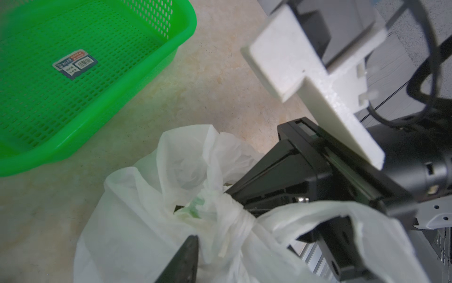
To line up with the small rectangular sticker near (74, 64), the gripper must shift left.
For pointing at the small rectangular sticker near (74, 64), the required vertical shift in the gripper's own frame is up.
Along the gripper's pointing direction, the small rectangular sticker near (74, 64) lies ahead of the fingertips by 9.5 inches.
